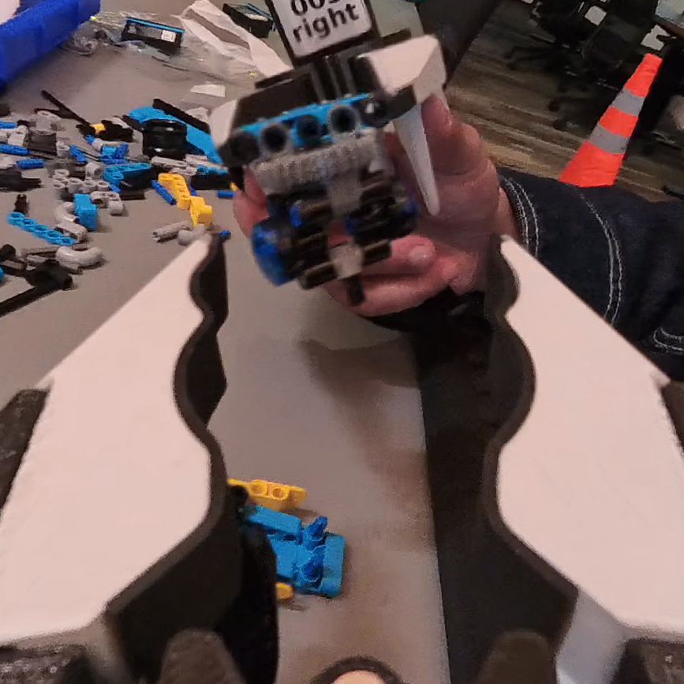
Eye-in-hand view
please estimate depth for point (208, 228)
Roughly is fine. 39 cm
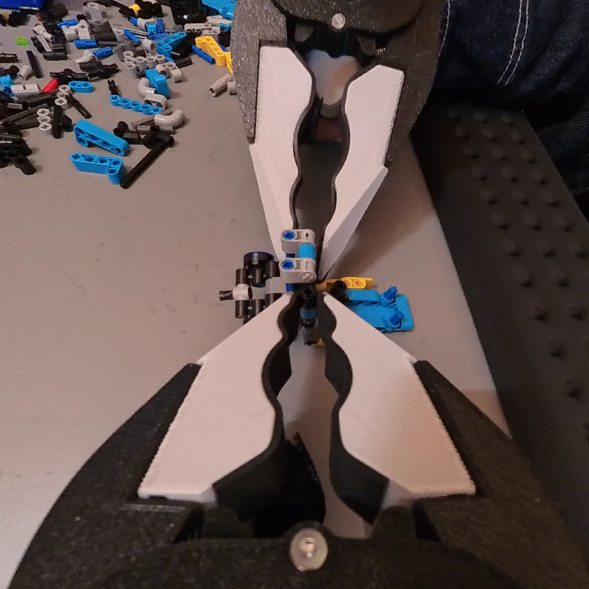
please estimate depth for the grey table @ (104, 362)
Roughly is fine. 17 cm
